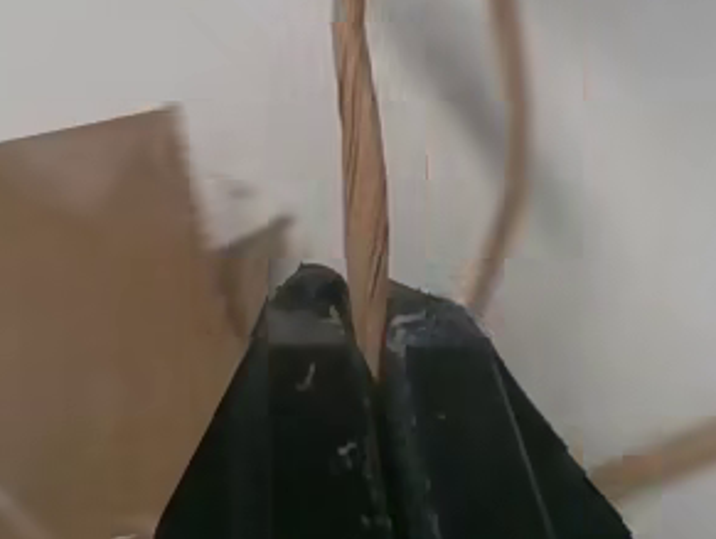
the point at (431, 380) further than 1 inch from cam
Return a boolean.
true
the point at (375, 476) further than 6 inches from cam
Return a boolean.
false
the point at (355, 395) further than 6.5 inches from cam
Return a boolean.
false
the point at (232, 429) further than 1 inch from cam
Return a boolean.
true
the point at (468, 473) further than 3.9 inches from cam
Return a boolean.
false
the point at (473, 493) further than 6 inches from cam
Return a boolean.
false
